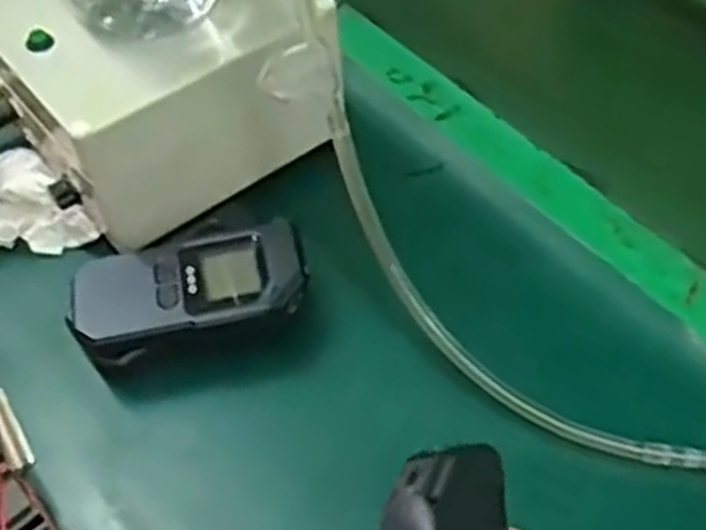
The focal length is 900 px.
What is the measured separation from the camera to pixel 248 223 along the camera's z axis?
484mm

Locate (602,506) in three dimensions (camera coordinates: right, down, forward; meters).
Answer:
(0.116, 0.112, 0.411)

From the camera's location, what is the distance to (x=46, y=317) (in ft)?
1.617

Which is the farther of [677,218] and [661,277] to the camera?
[677,218]

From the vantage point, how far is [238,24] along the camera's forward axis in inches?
18.64

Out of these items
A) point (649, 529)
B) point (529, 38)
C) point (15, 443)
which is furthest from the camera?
point (529, 38)

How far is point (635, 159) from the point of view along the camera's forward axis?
2.336ft

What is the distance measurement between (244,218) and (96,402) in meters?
0.125

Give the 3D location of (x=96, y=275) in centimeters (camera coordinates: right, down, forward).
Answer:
(-12.9, 0.5, 45.5)

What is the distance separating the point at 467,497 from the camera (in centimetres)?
32.9

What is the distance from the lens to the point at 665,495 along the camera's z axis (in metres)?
0.413

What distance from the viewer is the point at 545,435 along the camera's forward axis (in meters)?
0.420

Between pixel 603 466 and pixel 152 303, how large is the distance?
0.765 ft

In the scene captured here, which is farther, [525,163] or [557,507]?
[525,163]

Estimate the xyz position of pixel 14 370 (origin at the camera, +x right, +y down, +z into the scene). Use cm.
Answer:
(-17.7, 5.5, 47.2)

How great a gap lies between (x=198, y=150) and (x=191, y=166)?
0.038 ft

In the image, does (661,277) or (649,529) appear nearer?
(649,529)

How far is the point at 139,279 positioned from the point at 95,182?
55 mm

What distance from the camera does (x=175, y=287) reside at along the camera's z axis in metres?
0.457

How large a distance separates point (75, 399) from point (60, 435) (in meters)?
0.021

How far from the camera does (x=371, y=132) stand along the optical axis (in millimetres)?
540

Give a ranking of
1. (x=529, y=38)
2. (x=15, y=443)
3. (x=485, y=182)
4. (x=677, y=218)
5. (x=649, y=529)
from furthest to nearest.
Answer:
(x=529, y=38)
(x=677, y=218)
(x=485, y=182)
(x=15, y=443)
(x=649, y=529)

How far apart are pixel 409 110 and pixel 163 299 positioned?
20.9 cm
